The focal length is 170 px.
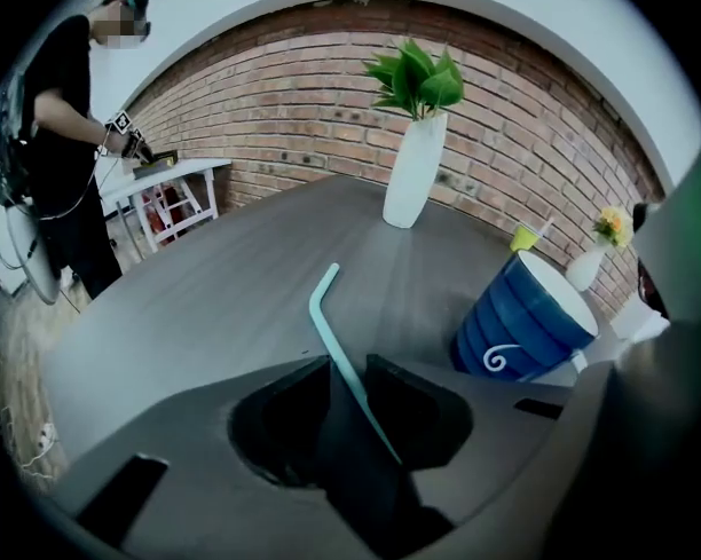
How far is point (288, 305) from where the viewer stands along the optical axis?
143 mm

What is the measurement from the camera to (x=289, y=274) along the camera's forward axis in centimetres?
17.0

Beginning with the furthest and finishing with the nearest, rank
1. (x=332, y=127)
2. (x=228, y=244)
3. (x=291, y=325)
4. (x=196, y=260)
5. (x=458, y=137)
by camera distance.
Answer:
(x=332, y=127)
(x=458, y=137)
(x=228, y=244)
(x=196, y=260)
(x=291, y=325)

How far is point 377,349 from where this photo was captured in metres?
0.128

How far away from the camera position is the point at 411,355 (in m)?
0.128

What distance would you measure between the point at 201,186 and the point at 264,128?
0.421 meters

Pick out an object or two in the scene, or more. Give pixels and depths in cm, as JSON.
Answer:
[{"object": "straw", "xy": [328, 331], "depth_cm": 12.8}]

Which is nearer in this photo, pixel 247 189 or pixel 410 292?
pixel 410 292

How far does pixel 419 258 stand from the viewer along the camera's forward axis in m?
0.237

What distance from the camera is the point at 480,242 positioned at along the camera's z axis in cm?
35.7

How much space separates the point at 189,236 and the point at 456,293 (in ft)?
1.184

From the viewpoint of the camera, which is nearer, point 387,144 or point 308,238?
point 308,238

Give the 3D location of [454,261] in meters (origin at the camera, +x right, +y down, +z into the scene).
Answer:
(0.166, -0.028, 0.252)

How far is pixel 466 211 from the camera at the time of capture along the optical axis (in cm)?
52.3

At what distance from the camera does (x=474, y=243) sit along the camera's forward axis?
0.339 metres

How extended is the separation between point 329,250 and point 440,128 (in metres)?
0.247

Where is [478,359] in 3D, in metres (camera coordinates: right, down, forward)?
(0.084, 0.053, 0.095)

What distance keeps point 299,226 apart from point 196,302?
16.9 cm
